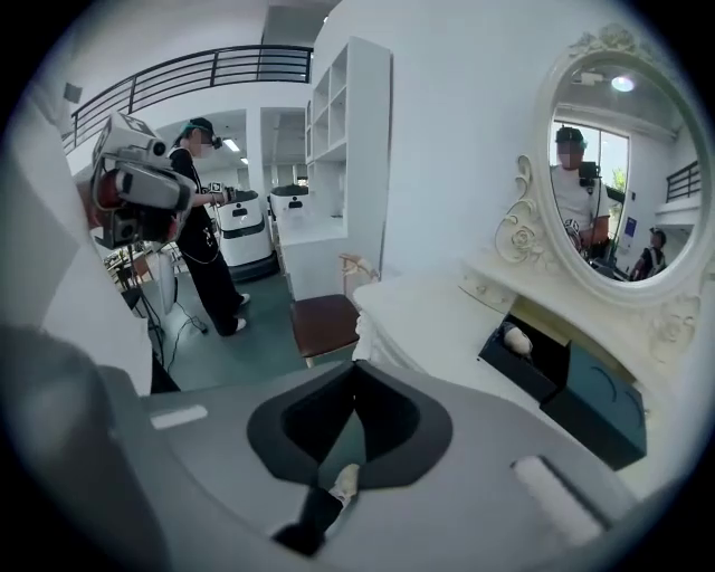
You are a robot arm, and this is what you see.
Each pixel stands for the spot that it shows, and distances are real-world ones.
- how far is it the spot at 370,169 to the spot at 415,353
- 999 mm
- Could you estimate how far the spot at 494,215 is from the camera?
- 483 mm
- The spot at 415,353 or the spot at 370,169, farther from camera?
- The spot at 370,169
